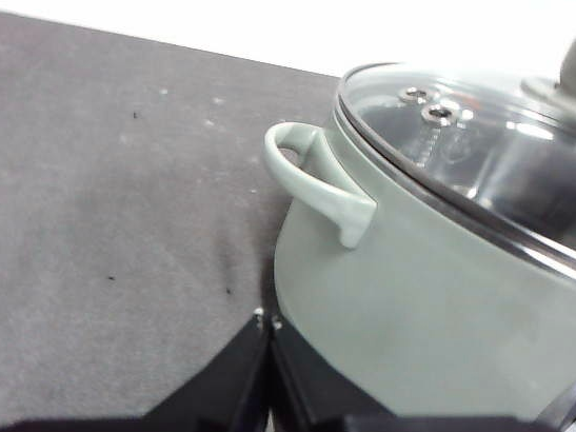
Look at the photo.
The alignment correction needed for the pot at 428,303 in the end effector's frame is 64mm right and 23mm down.
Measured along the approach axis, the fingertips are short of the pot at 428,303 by 54mm.
